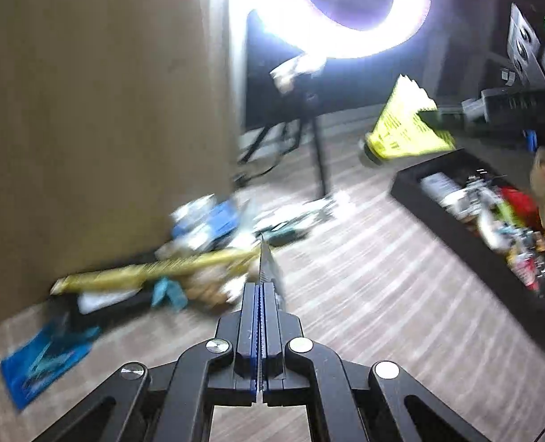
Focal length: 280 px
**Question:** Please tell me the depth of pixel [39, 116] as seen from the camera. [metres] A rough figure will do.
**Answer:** About 0.18 m from the camera.

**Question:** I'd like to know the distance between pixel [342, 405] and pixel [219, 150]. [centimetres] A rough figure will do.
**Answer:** Looks like 31 cm.

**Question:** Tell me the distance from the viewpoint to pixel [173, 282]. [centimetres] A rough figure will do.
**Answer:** That's 28 cm.

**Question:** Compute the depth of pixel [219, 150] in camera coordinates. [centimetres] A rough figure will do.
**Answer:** 33 cm from the camera.

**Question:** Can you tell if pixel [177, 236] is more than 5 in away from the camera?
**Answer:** yes

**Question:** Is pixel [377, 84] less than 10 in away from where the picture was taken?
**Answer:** no

